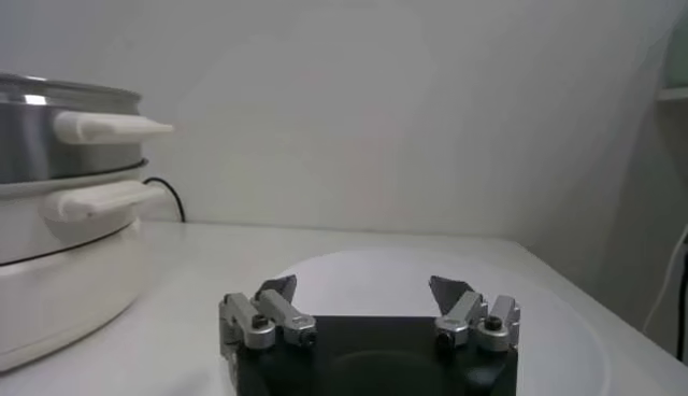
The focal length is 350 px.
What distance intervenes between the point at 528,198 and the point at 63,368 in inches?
27.28

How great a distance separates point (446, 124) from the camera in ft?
2.071

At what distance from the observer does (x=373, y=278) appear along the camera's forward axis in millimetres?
460

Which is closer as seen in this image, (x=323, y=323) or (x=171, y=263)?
(x=323, y=323)

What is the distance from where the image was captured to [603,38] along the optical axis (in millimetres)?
593

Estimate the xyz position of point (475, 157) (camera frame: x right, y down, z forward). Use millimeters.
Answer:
(233, -76, 642)

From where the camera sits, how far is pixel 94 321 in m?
0.312

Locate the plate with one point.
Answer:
[431, 269]

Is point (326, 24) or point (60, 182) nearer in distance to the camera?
point (60, 182)

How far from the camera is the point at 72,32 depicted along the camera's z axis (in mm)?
619

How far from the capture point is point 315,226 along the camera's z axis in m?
0.677

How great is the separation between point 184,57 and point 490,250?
63.8cm

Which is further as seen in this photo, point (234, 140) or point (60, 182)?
point (234, 140)

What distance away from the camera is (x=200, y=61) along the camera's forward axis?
0.624 m

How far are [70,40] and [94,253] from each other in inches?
20.88

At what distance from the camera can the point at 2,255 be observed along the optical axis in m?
0.250

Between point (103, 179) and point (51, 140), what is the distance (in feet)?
0.162

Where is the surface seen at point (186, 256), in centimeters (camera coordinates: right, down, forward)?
(-23.8, 8.4, 51.6)
